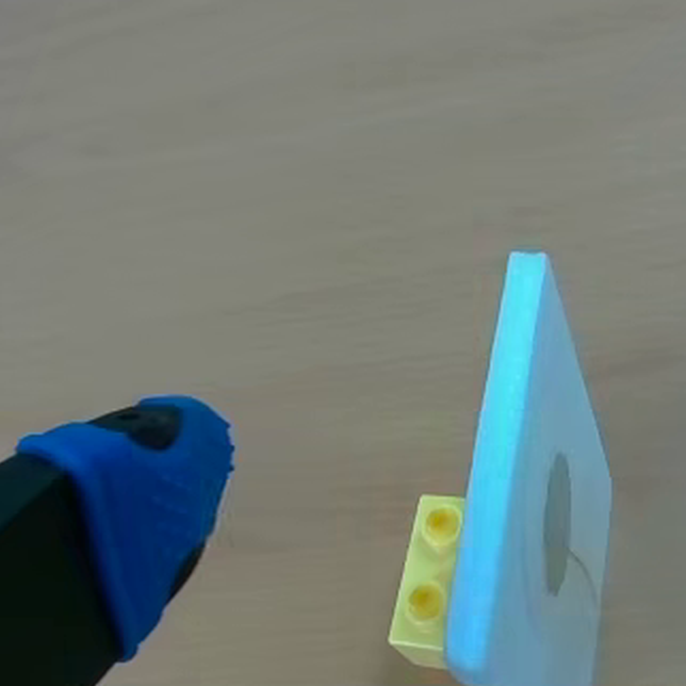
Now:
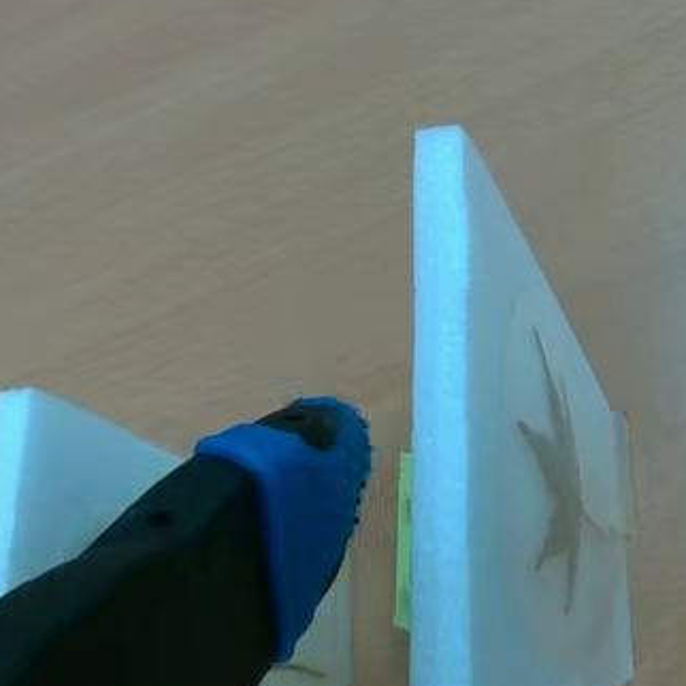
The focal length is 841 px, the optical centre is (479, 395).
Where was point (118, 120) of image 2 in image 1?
[416, 103]
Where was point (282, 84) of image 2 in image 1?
[571, 103]
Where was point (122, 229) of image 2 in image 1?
[407, 191]
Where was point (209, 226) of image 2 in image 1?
[487, 205]
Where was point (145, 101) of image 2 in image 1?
[444, 92]
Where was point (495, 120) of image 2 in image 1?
out of view
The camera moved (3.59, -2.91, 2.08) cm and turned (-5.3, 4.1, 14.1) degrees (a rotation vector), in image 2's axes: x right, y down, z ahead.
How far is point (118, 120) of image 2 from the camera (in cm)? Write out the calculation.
Same point in image 1: (416, 103)
Lens distortion: small
Without the rotation = (416, 103) rotated by (5.3, -4.1, -14.1) degrees = (269, 43)
Disparity in x = 269 − 118 = 151 px
Pixels from centre = 269 − 479 = -210 px
Depth = (focal length × move right − pixels from centre × move ahead) / disparity = (841 × 3.59 − (-210) × 2.08) / 151 = (3019.19 − (-436.8)) / 151 = 3455.99 / 151 = 22.9 cm
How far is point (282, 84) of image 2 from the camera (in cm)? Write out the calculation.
Same point in image 1: (571, 103)
Lens distortion: small
Without the rotation = (571, 103) rotated by (5.3, -4.1, -14.1) degrees = (427, 7)
Disparity in x = 427 − 282 = 145 px
Pixels from centre = 427 − 479 = -52 px
Depth = (focal length × move right − pixels from centre × move ahead) / disparity = (841 × 3.59 − (-52) × 2.08) / 145 = (3019.19 − (-108.16)) / 145 = 3127.35 / 145 = 21.6 cm
